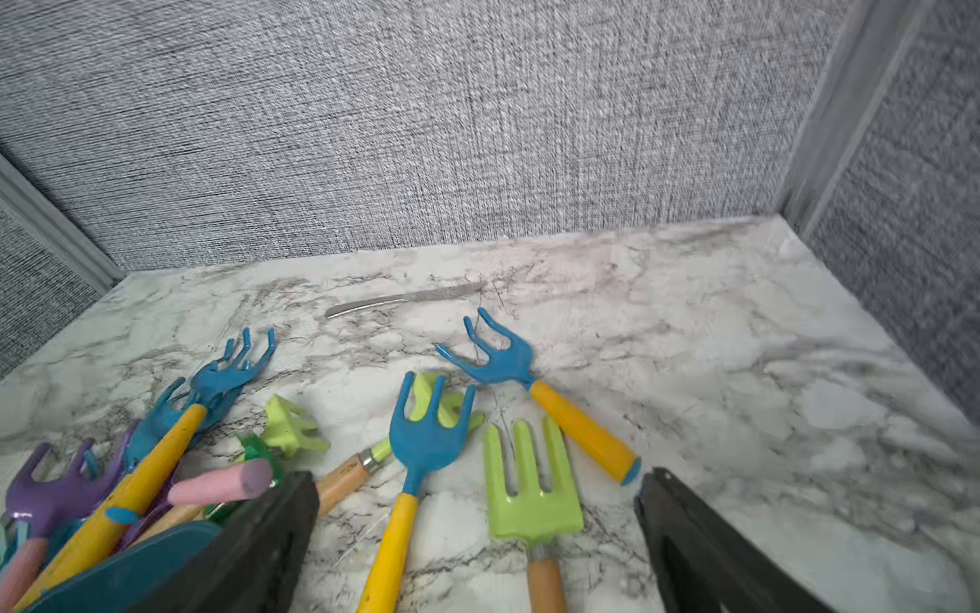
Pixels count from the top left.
> Please report the up or down distance, in the wrist camera image, between the gripper's pointing line and the lime-green rake @ (x=532, y=516). Measure in centimetres. Round it. Return JSON. Count down as positive.
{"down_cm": 17}
> With 13 cm more along my pointing direction, would I still be short of the lime-green rake @ (x=532, y=516)? Return JSON.
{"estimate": false}
> Tell me the sideways distance I'd have to cover to line up with the lime-green rake @ (x=532, y=516). Measure in centimetres. Round it. Return JSON. Positive means left.
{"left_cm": -4}
